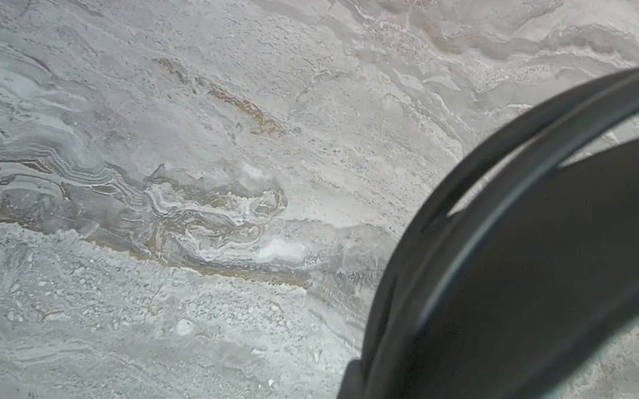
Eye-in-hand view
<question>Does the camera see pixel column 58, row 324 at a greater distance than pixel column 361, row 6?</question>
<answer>No</answer>
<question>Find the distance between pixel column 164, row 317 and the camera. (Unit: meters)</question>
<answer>0.305</answer>
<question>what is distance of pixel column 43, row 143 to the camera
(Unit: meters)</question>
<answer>0.329</answer>
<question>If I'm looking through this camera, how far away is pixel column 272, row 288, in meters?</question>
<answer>0.311</answer>
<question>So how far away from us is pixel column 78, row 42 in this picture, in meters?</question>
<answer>0.347</answer>
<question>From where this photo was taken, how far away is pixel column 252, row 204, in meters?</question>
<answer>0.323</answer>
